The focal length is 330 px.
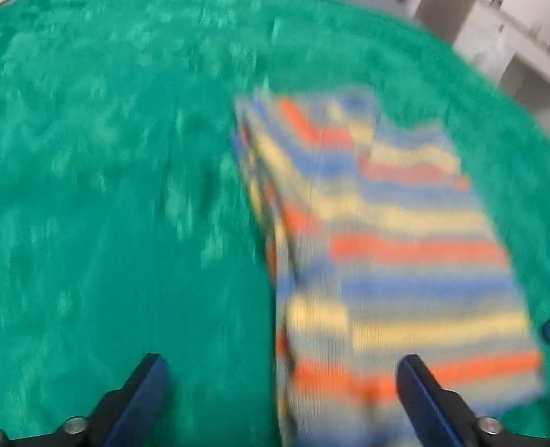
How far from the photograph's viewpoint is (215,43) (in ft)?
1.204

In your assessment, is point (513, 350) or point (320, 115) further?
point (320, 115)

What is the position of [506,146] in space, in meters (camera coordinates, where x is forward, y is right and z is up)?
(0.412, 0.362, 0.136)

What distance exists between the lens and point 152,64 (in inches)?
11.95

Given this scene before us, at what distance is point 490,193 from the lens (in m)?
0.297

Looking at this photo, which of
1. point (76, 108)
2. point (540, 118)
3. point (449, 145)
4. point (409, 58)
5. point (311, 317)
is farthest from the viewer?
point (540, 118)

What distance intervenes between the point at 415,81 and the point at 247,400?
19.81 inches

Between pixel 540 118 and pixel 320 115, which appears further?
pixel 540 118

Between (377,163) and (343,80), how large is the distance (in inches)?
6.47

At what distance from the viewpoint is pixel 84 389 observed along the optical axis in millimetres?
114

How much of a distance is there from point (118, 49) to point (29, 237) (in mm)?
281

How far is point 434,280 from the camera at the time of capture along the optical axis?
0.182 metres

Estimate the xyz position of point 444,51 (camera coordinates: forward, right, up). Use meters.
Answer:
(0.727, 0.460, 0.499)

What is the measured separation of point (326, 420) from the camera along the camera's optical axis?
12.4 cm

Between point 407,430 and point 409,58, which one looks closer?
point 407,430

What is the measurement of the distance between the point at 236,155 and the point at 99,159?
0.322 feet

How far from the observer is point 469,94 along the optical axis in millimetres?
516

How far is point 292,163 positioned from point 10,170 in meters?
0.213

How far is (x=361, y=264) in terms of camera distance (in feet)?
0.588

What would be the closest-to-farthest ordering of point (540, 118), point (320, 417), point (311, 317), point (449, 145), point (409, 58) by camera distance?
point (320, 417), point (311, 317), point (449, 145), point (409, 58), point (540, 118)

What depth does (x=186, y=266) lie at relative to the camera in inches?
6.55

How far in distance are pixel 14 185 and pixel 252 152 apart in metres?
0.175

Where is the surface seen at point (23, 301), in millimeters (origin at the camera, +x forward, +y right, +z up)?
(130, -133, -35)
